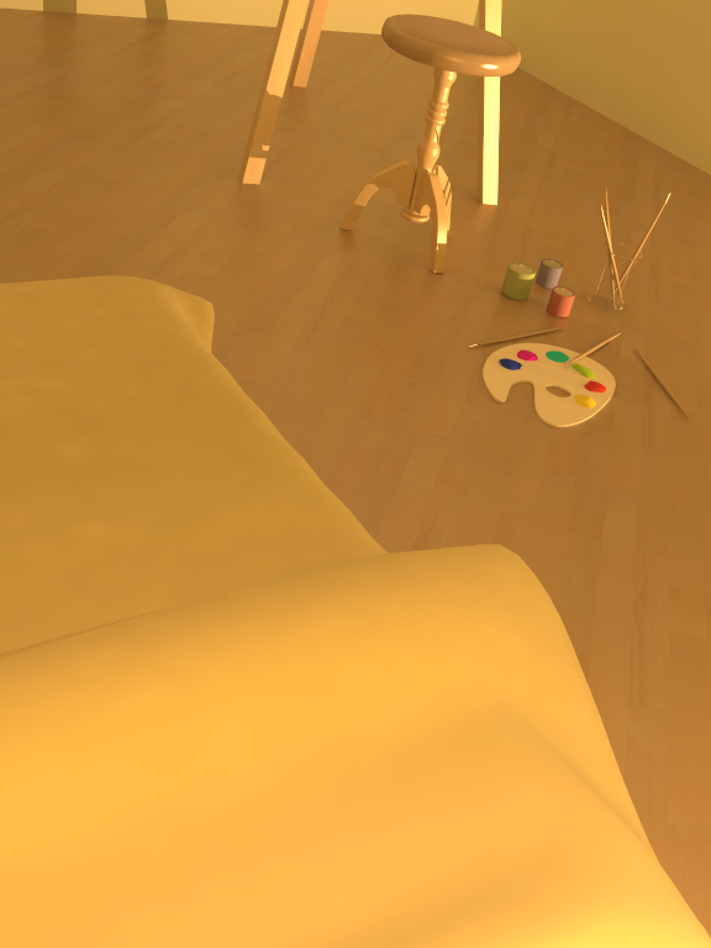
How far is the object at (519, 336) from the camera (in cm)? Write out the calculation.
Endpoints: (468, 347), (561, 329)
Real span ≈ 22.7 cm
Span in the image = sqrt((561 - 468)^2 + (347 - 329)^2) = 95 px
Focal length ≈ 1090 px
Depth = focal length * real span / span in the image = 1090 * 22.7 / 95 = 260.5 cm
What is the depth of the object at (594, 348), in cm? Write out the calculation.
Endpoints: (568, 362), (620, 335)
Real span ≈ 14.4 cm
Span in the image = sqrt((620 - 568)^2 + (362 - 335)^2) = 59 px
Depth = focal length * real span / span in the image = 1090 * 14.4 / 59 = 266.0 cm
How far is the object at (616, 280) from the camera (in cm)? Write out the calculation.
Endpoints: (624, 248), (604, 308)
Real span ≈ 16.7 cm
Span in the image = sqrt((624 - 604)^2 + (308 - 248)^2) = 63 px
Depth = focal length * real span / span in the image = 1090 * 16.7 / 63 = 288.9 cm
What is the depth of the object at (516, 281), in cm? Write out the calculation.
Endpoints: (524, 263), (514, 299)
Real span ≈ 9.6 cm
Span in the image = sqrt((524 - 514)^2 + (299 - 263)^2) = 37 px
Depth = focal length * real span / span in the image = 1090 * 9.6 / 37 = 282.8 cm
